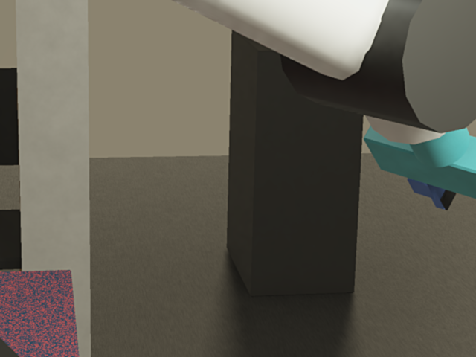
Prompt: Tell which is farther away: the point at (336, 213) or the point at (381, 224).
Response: the point at (381, 224)

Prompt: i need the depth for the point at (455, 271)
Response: approx. 4.21 m

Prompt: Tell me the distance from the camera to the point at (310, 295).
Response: approx. 3.94 m

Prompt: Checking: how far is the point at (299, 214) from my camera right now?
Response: approx. 3.87 m

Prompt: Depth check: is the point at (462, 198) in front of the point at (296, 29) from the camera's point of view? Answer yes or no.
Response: no

